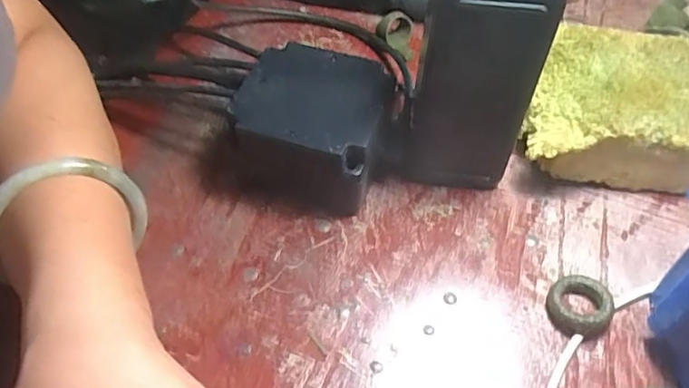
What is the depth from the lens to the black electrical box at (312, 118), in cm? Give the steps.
Edge pixels: (332, 51), (287, 197)
True span parallel to the image plane: about 8.6 cm
Span in the image = sqrt((332 - 287)^2 + (197 - 51)^2) = 153 px
Focal length: about 580 px
Depth = focal length * true span / span in the image = 580 * 8.6 / 153 = 32.6 cm
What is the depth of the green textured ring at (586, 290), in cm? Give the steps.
Edge pixels: (545, 306), (614, 306)
True span parallel to the image plane: about 3.4 cm
Span in the image = 614 - 545 = 69 px
Depth = focal length * true span / span in the image = 580 * 3.4 / 69 = 28.6 cm
